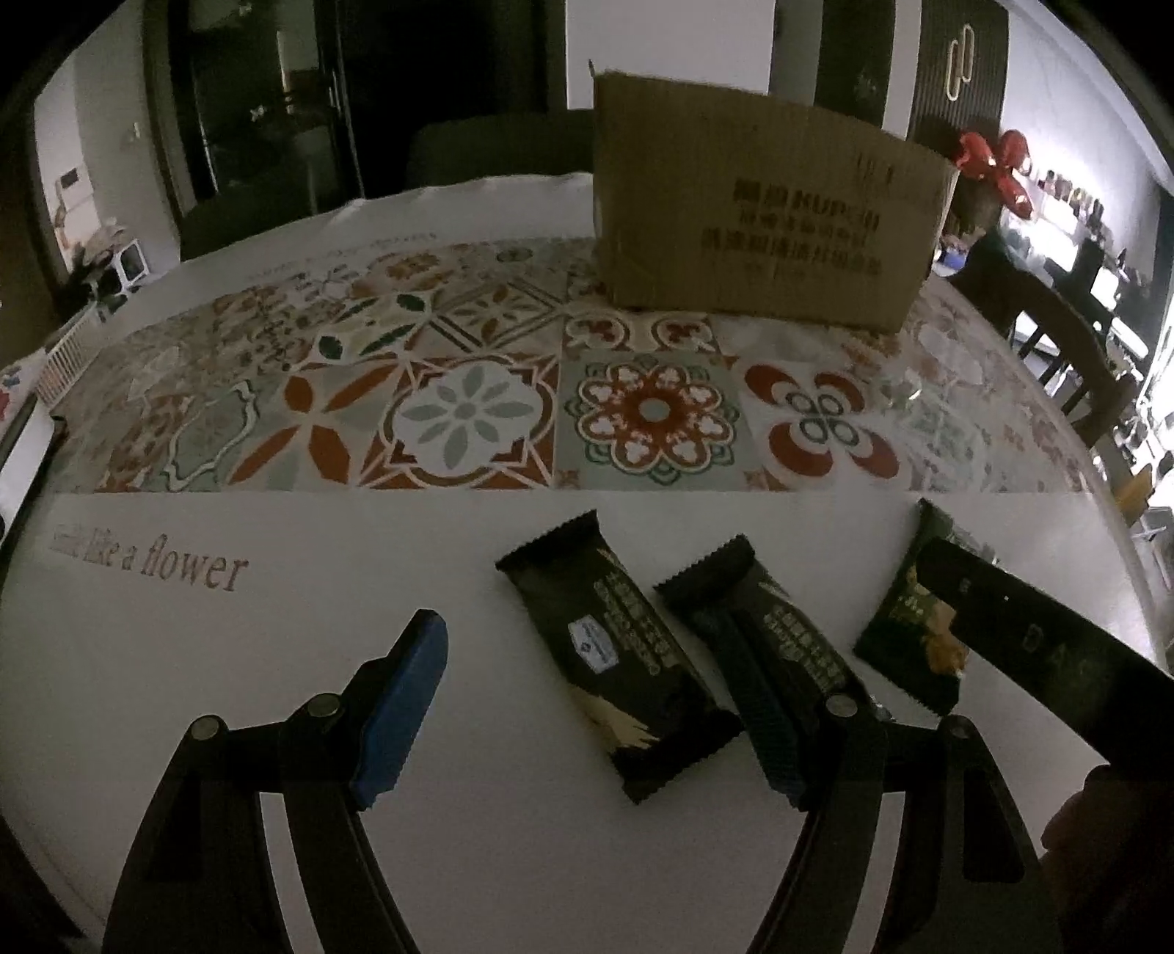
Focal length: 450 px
Q1. Determine the physical width of the black cheese cracker packet located at [658, 720]. (in m) Reply in plain English.
A1. About 0.035 metres, judging by the image.

Q2. If you measured straight from the patterned tile cloth located at [462, 365] to the brown cardboard box located at [731, 200] with a ruler, what would you get (m)? Reply in plain English.
A2. Straight line: 0.177 metres.

